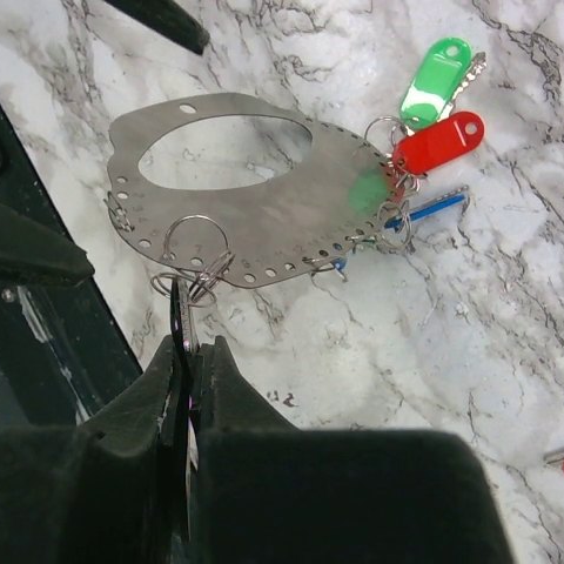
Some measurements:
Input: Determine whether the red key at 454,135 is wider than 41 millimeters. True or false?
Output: false
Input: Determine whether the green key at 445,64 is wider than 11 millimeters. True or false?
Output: true
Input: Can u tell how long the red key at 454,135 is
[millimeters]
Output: 50 millimeters
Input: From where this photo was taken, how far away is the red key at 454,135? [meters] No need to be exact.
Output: 0.23 meters
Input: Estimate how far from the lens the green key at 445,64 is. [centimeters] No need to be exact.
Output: 24 centimeters
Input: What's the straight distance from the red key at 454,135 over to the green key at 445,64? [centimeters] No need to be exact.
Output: 4 centimeters
